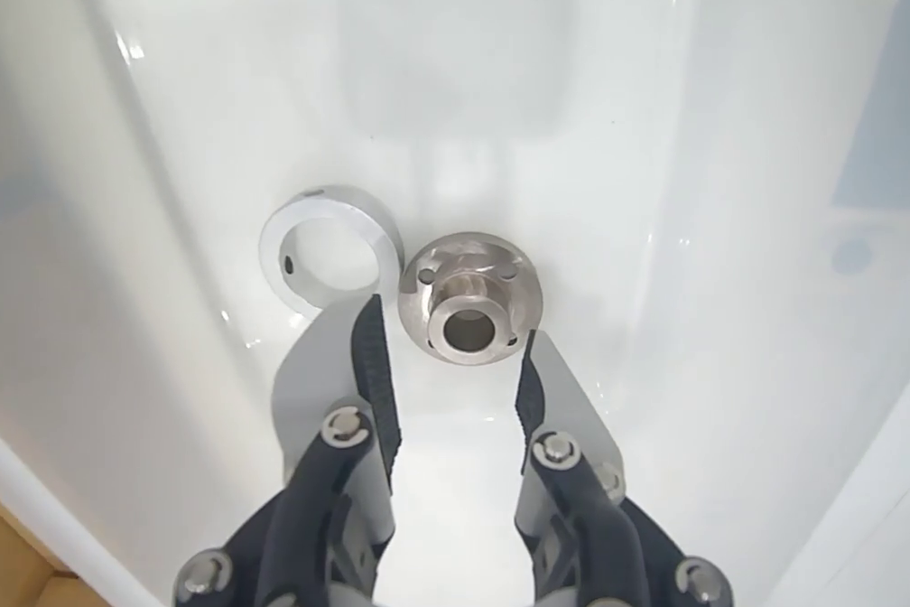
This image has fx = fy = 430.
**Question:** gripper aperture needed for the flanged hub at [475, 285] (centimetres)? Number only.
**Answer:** 5.4

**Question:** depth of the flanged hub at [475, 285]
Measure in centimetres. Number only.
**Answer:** 15.0

